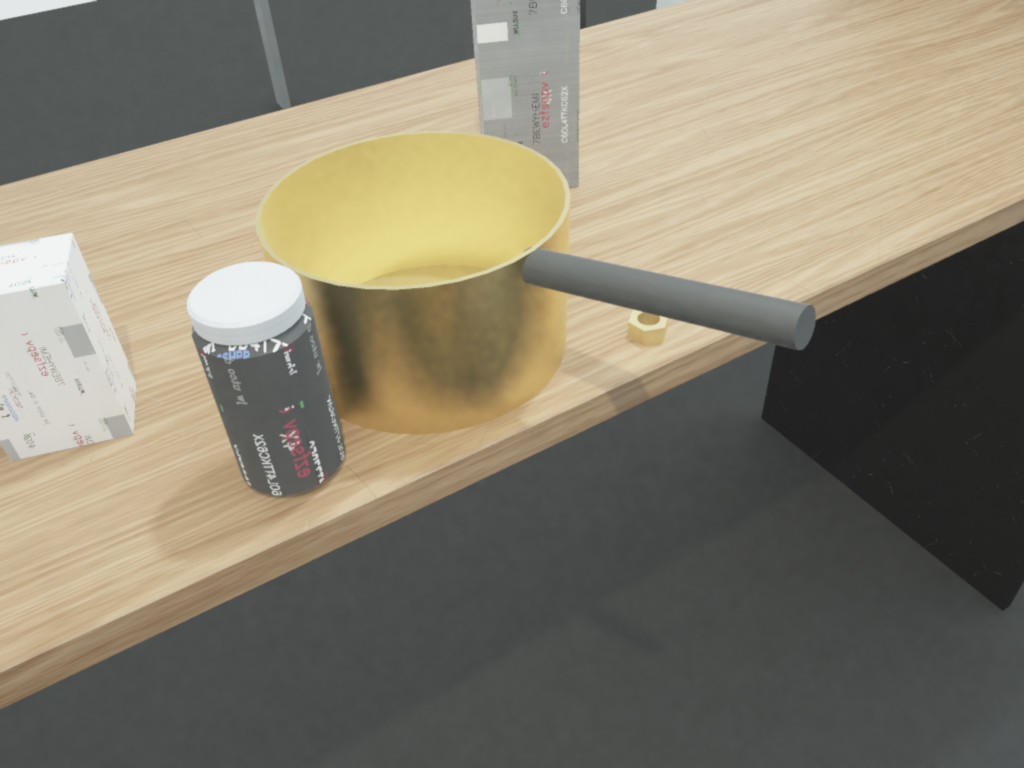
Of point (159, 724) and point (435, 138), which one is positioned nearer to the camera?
point (435, 138)

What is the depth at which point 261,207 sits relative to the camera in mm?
559

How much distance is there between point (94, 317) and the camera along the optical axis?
1.773 ft

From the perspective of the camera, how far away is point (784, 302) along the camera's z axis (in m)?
0.410

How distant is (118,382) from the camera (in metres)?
0.563

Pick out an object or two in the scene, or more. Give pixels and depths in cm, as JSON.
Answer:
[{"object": "nut", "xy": [647, 328], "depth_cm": 61.1}, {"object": "pot", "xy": [473, 320], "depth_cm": 50.8}]

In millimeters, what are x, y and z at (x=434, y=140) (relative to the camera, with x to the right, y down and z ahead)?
(-56, -177, 634)

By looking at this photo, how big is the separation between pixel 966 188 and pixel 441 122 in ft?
1.657

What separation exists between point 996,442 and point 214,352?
1.338 metres

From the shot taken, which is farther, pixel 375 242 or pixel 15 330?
pixel 375 242

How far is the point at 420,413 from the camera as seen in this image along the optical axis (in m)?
0.547

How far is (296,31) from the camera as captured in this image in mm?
3933

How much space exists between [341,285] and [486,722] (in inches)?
43.55

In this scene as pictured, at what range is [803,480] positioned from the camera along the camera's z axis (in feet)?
5.824

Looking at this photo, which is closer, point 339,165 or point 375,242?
point 339,165

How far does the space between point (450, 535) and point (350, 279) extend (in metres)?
1.098

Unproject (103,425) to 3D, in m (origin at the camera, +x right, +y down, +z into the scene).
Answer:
(-0.262, 0.027, 0.560)

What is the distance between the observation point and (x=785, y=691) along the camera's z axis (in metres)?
1.431
